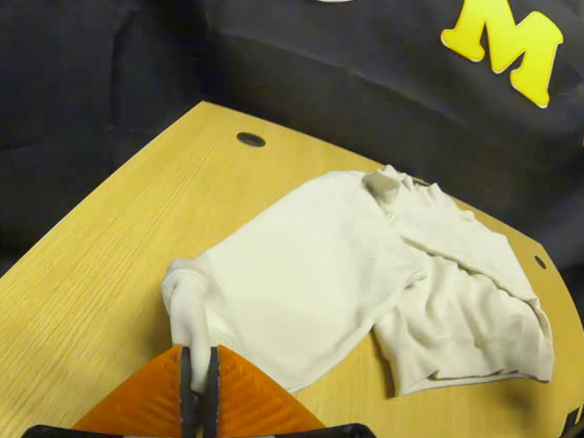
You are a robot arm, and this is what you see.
[request] Work out how far the rumpled sleeve near (463, 321) is from the camera's viewpoint. I need it in centimeters. Answer in JSON.
[reply] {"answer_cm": 32.8}
[request] Give me the depth of point (372, 141). I need it in centimeters. Answer in JSON.
[reply] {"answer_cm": 69.9}
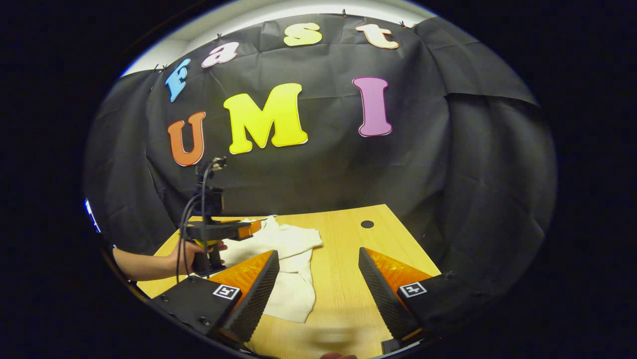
[request] Work out how far the garment near (293, 259) is from the camera's viewpoint. I need it in centimeters. Answer in JSON.
[reply] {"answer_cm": 44.9}
[request] Give me the depth of point (312, 232). I need it in centimeters. Answer in JSON.
[reply] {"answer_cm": 57.1}
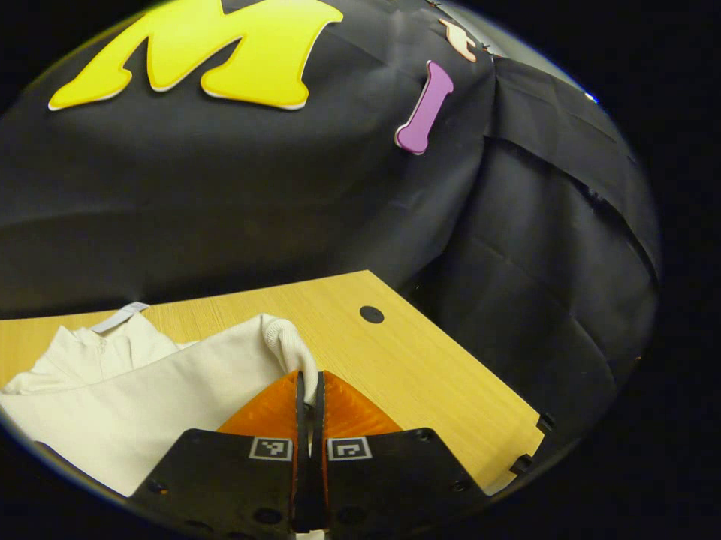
[request] Work out how far the black cloth wall near (211, 202) is from the camera's viewpoint. I need it in centimeters. Answer in JSON.
[reply] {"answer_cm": 24.8}
[request] Give me the depth of the small pale tag near (119, 318). I need it in centimeters. Answer in JSON.
[reply] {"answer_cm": 19.9}
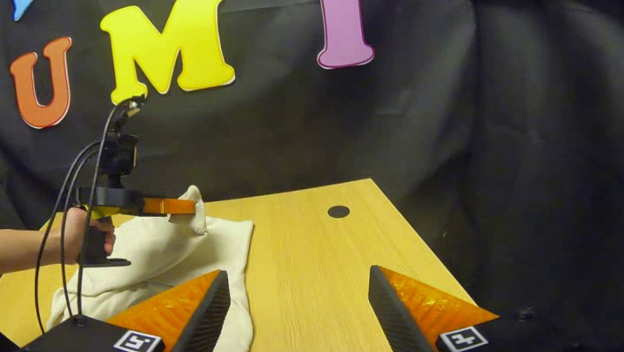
[request] Work out how far the table near (325, 304) is from the camera's viewpoint. I need it in centimeters. Answer in JSON.
[reply] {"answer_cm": 42.8}
[request] Give me the depth of point (162, 26). I need it in centimeters. Answer in JSON.
[reply] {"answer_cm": 55.6}
